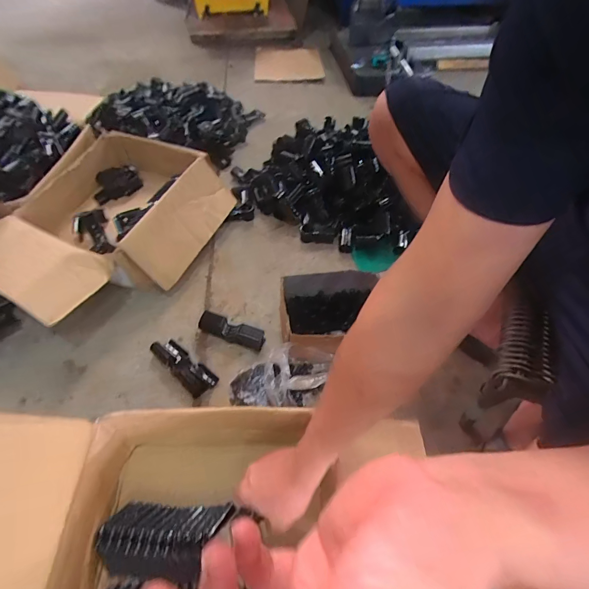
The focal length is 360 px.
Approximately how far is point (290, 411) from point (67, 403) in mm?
425

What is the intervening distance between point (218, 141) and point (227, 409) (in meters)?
0.845

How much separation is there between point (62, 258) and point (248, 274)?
36.3cm

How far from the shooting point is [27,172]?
0.843 metres

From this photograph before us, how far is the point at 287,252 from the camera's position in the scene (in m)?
0.864

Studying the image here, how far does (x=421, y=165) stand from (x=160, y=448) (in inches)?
24.24

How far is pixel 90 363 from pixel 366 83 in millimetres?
1263

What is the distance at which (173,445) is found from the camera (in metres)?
0.595

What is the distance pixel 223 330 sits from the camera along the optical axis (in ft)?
2.283

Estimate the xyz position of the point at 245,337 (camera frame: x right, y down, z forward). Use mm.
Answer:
(-95, 83, 700)

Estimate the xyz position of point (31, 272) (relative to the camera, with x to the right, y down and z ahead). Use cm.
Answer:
(-48.2, -4.0, 66.8)

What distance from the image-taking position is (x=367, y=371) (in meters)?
0.339

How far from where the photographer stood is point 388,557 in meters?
0.129

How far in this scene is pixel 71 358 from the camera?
28.04 inches

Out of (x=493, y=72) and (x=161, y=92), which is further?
(x=161, y=92)

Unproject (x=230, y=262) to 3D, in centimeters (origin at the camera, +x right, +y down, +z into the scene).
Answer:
(-15.0, -7.4, 85.0)

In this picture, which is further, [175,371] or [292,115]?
[292,115]

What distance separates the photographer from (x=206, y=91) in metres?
1.247

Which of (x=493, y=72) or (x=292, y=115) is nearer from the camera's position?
(x=493, y=72)

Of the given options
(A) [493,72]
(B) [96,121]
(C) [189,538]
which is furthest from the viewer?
(B) [96,121]

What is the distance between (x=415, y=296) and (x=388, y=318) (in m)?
0.031

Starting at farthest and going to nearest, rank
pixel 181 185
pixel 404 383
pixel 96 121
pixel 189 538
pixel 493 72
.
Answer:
pixel 96 121, pixel 181 185, pixel 189 538, pixel 404 383, pixel 493 72

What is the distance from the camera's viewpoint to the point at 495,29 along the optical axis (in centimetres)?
183.9
